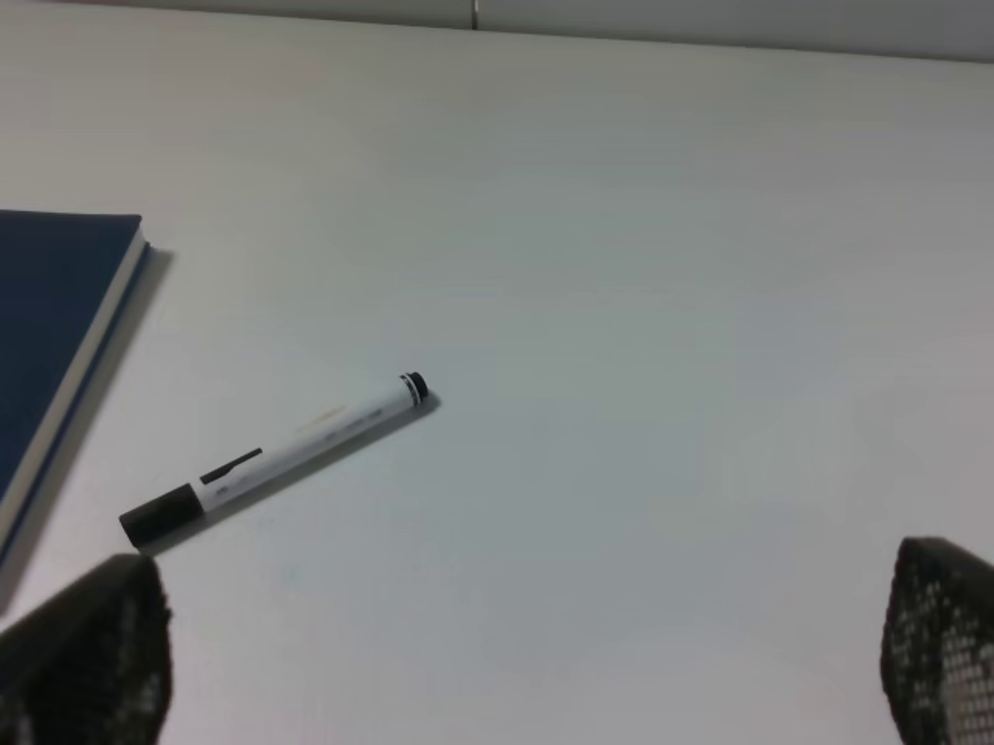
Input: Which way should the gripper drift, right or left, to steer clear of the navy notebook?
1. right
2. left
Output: 1
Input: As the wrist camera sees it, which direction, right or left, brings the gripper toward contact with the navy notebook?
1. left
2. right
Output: 1
